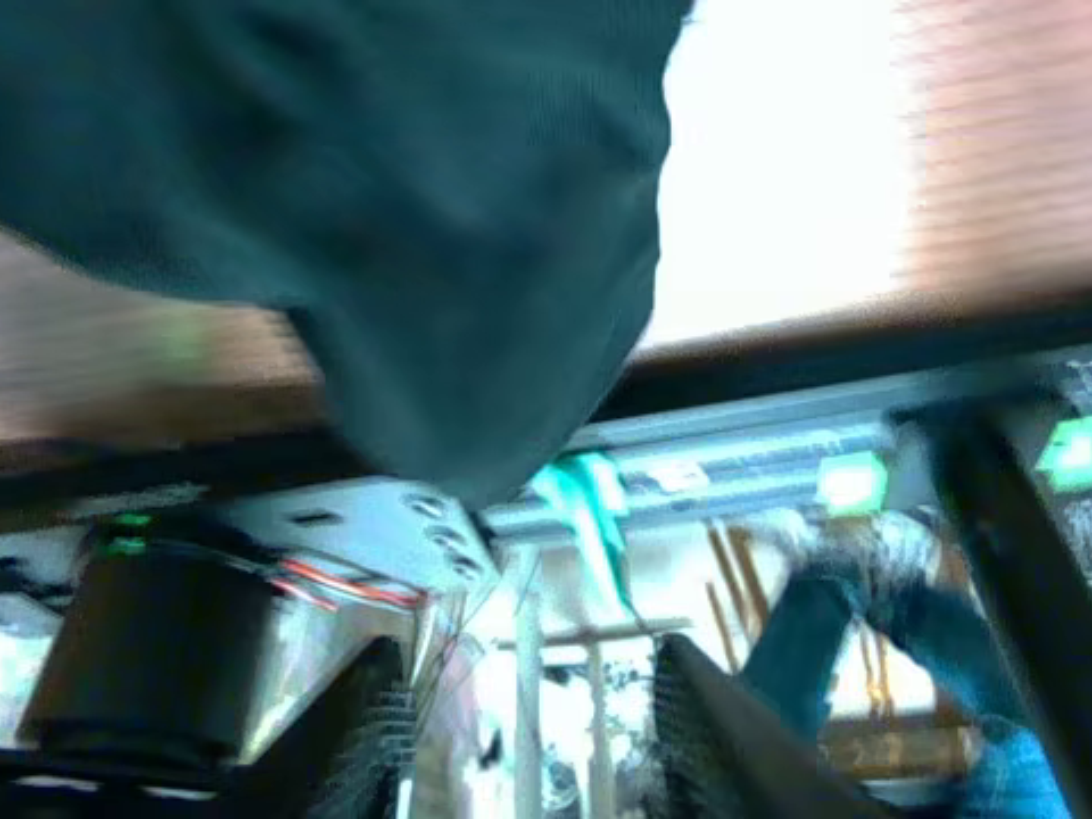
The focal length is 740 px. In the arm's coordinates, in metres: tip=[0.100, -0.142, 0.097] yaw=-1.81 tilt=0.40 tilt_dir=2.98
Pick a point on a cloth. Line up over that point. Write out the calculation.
Cloth: at (356, 162)
Where the gripper would land: (513, 205)
Gap right in the image ≈ -0.034 m
Gap up in the image ≈ 0.008 m
Image right, in the arm's axes = (cos(yaw), sin(yaw)) = (cos(-1.81), sin(-1.81)) = (-0.237, -0.972)
Image up, in the arm's axes = (-sin(yaw), cos(yaw)) = (0.972, -0.237)
Move = gap right × image right + gap up × image up = -0.034 × (-0.237, -0.972) + 0.008 × (0.972, -0.237) = (0.016, 0.031) m
Goal = tip + move = (0.100, -0.142) + (0.016, 0.031) = (0.116, -0.111) m
Length of the move = √(0.016² + 0.031²) = 0.035 m
Already lined up (within 0.02 m)? 0.035 ≥ 0.02, so no
